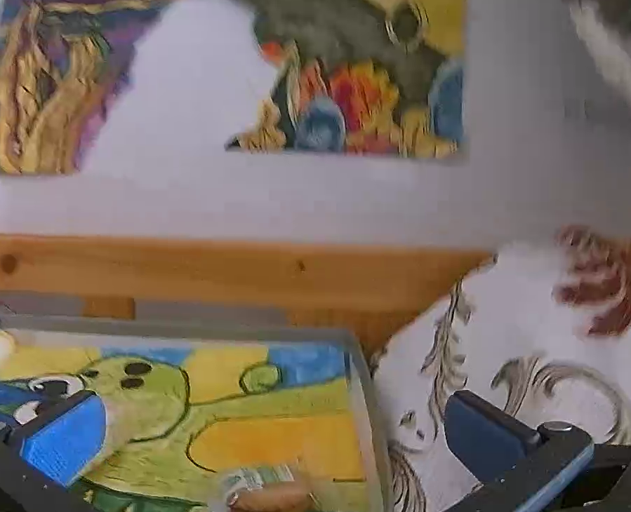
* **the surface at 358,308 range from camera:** 46 cm
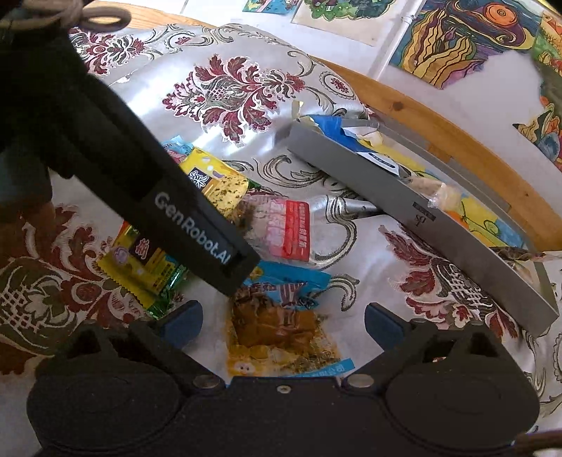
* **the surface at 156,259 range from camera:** 14 cm
